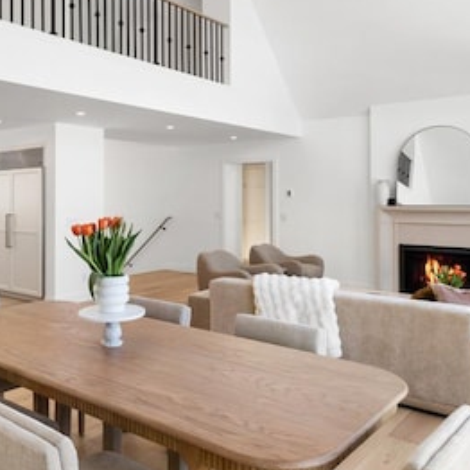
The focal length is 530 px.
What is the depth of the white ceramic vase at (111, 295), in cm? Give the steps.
Edge pixels: (111, 276), (111, 315)
True size: about 15.8 cm
Apparent size = 315 - 276 = 39 px
Distance from the camera = focal length * true size / apparent size = 530 * 15.8 / 39 = 214.7 cm
